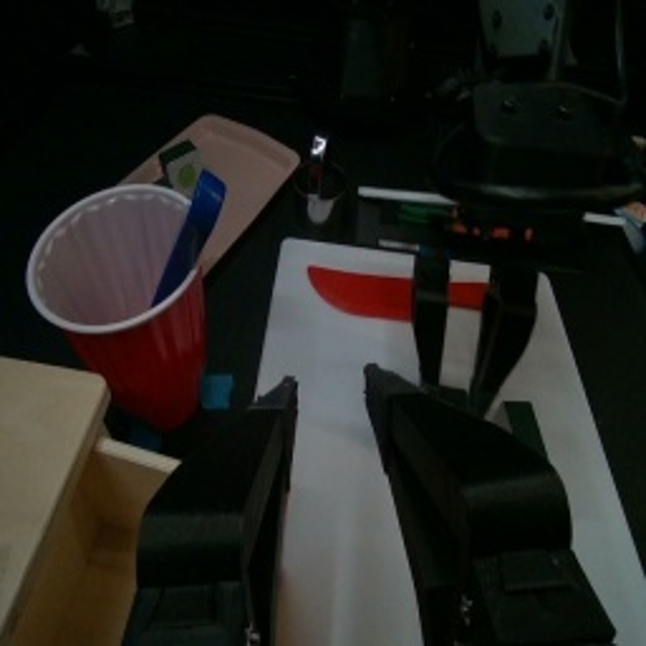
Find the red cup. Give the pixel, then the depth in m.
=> (119, 299), 0.263 m
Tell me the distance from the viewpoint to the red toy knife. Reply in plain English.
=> I'd say 0.329 m.
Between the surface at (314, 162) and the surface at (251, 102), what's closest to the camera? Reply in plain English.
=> Closer: the surface at (314, 162)
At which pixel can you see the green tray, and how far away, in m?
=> The camera can't see the green tray from here.
